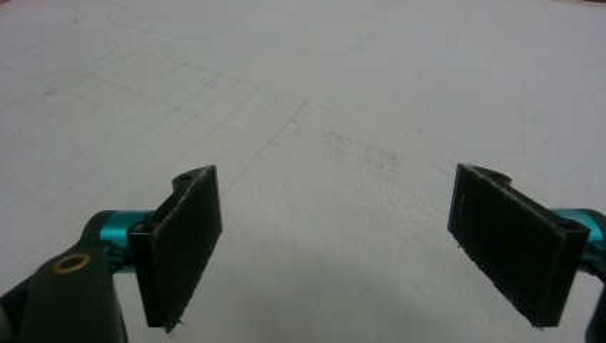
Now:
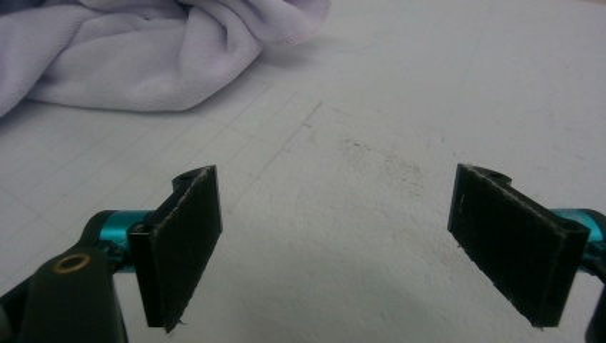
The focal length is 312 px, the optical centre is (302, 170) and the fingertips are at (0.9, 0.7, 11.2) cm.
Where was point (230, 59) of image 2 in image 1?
[221, 62]
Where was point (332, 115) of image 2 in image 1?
[317, 111]
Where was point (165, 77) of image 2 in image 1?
[160, 80]
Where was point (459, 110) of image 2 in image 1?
[436, 104]
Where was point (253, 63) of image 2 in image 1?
[244, 67]
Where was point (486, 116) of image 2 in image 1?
[461, 108]
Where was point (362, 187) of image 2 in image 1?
[343, 175]
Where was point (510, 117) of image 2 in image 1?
[484, 109]
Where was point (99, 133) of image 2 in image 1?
[100, 133]
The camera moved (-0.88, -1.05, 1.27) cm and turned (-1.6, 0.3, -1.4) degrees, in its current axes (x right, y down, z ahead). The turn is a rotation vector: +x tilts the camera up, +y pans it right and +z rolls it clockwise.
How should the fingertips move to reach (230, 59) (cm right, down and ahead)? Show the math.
Match in image 1: (221, 62)
Lens distortion: small
With the camera's turn undone = (221, 62) rotated by (1.6, -0.3, 1.4) degrees = (221, 50)
Parallax in x = 221 − 230 = -9 px, too small to triangulate
Depth ≈ 20.1 cm
Right of the camera = (x − centre x) × depth / focal length = (230 − 302) × 20.1 / 312 = -4.6 cm
Down from the camera = (y − centre y) × depth / focal length = (59 − 170) × 20.1 / 312 = -7.2 cm
From the fingertips = (right, down, depth) − fingertips = (-4.6, -7.2, 20.1) − (0.9, 0.7, 11.2) = (-5.5, -7.9, 8.9) cm
Between the fingers? no
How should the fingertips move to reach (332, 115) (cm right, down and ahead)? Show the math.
Match in image 1: (317, 111)
Lens distortion: small
With the camera's turn undone = (317, 111) rotated by (1.6, -0.3, 1.4) degrees = (317, 102)
Parallax in x = 317 − 332 = -15 px
Pixels from centre = 317 − 302 = 15 px
Depth = (focal length × move right − pixels from centre × move ahead) / parallax = (312 × (-0.88) − 15 × 1.27) / (-15) = (-274.56 − 19.05) / (-15) = -293.61 / (-15) = 19.6 cm
Right of the camera = (x − centre x) × depth / focal length = (332 − 302) × 19.6 / 312 = 1.9 cm
Down from the camera = (y − centre y) × depth / focal length = (115 − 170) × 19.6 / 312 = -3.5 cm
From the fingertips = (right, down, depth) − fingertips = (1.9, -3.5, 19.6) − (0.9, 0.7, 11.2) = (1.0, -4.2, 8.4) cm
Between the fingers? no
